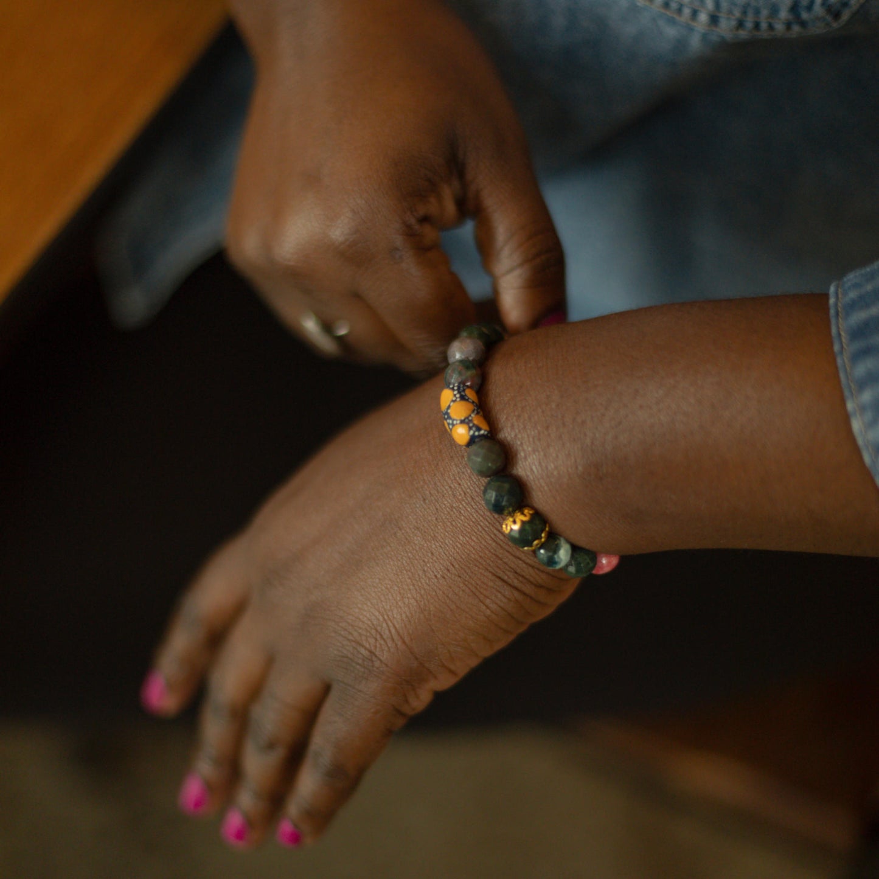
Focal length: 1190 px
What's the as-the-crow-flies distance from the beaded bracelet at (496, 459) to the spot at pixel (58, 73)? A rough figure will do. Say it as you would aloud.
nineteen centimetres
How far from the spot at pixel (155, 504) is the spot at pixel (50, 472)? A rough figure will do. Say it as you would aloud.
four centimetres
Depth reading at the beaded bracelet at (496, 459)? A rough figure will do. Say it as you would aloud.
twenty-nine centimetres
